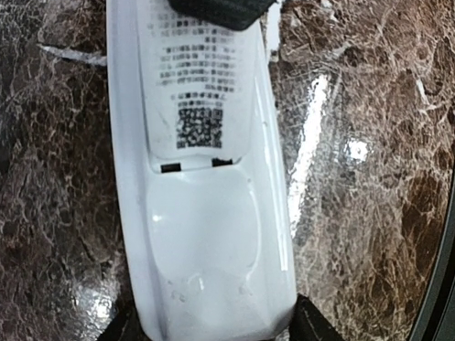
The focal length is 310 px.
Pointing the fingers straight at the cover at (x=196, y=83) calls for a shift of 0.5 centimeters to the left and 7.3 centimeters up.
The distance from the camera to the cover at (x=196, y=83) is 6.3 centimeters.
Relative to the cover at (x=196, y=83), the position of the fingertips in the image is lower.
